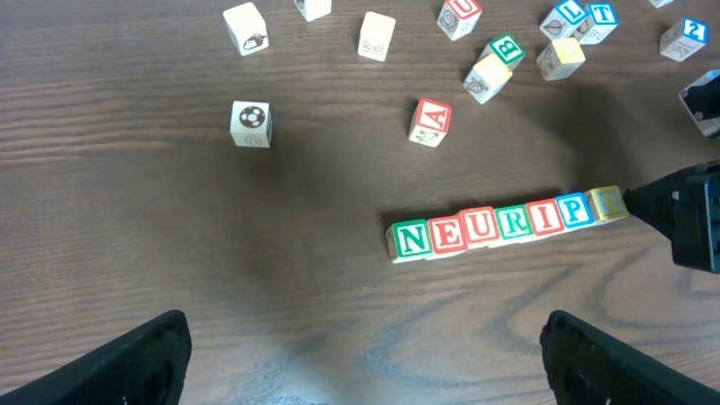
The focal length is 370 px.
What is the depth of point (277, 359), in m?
0.285
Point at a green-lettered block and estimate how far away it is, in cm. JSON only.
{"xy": [408, 235], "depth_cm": 29.7}
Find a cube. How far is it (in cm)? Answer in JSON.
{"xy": [453, 24], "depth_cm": 38.0}
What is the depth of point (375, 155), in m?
0.346
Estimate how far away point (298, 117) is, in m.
0.348
